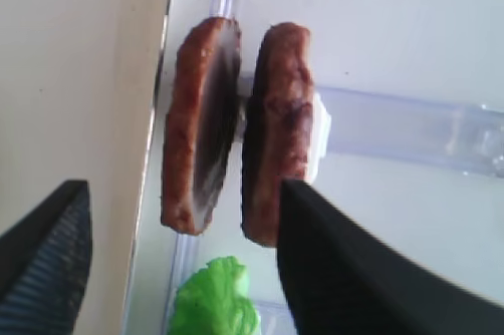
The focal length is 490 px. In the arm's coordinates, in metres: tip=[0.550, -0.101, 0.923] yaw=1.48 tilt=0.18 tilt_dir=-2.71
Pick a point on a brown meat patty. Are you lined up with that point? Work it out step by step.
Brown meat patty: at (204, 111)
Going straight down, the gripper lands at: (195, 156)
Offset right in the image ≈ 0.002 m
Offset up in the image ≈ 0.013 m
Image right, in the arm's axes = (cos(yaw), sin(yaw)) = (cos(1.48), sin(1.48)) = (0.091, 0.996)
Image up, in the arm's axes = (-sin(yaw), cos(yaw)) = (-0.996, 0.091)
Move = offset right × image right + offset up × image up = 0.002 × (0.091, 0.996) + 0.013 × (-0.996, 0.091) = (-0.013, 0.003) m
Target = tip + move = (0.550, -0.101) + (-0.013, 0.003) = (0.537, -0.098) m
Distance to move = √((-0.013)² + 0.003²) = 0.013 m
Lined up (within 0.02 m)? 0.013 < 0.02, so yes
